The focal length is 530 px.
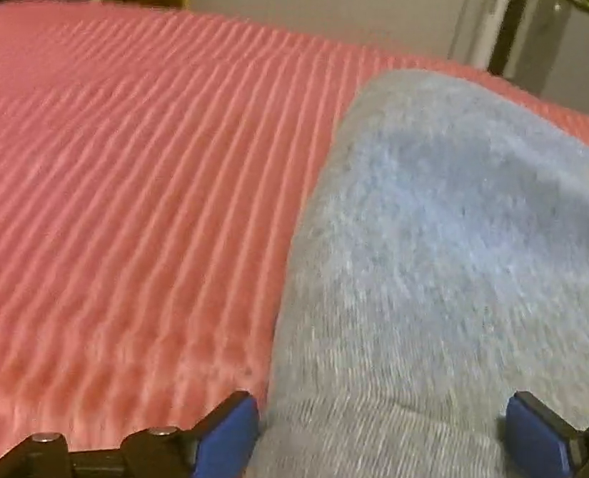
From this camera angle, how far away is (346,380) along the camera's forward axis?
0.452ft

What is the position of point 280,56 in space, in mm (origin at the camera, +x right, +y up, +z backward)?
(-17, 168, -473)

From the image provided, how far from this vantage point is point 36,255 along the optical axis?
23.9 centimetres

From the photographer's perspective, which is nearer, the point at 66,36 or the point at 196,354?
the point at 196,354

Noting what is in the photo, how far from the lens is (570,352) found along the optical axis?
157 millimetres

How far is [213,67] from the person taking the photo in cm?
43.2

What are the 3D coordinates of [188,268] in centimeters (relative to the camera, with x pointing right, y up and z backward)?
(-4.9, -1.3, -24.5)

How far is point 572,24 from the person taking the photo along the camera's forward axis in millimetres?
1175

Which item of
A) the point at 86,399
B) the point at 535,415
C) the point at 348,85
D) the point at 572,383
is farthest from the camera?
the point at 348,85

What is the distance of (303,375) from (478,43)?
5.154 ft

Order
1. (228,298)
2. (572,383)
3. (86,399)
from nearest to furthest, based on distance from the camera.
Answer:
1. (572,383)
2. (86,399)
3. (228,298)

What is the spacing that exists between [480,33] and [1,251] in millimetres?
1560

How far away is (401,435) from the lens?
0.409 ft

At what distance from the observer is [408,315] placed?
0.16m

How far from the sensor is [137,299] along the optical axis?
8.93 inches

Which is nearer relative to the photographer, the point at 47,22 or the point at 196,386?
the point at 196,386

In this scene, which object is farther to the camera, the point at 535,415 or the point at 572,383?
the point at 572,383

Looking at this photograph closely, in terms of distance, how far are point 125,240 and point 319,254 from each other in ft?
0.41

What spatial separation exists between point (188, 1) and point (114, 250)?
5.603ft

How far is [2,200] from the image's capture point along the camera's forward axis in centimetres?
26.8

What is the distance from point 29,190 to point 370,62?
0.34 m

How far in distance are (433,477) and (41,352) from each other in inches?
6.29

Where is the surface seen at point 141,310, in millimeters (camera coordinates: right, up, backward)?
(-66, -29, -222)
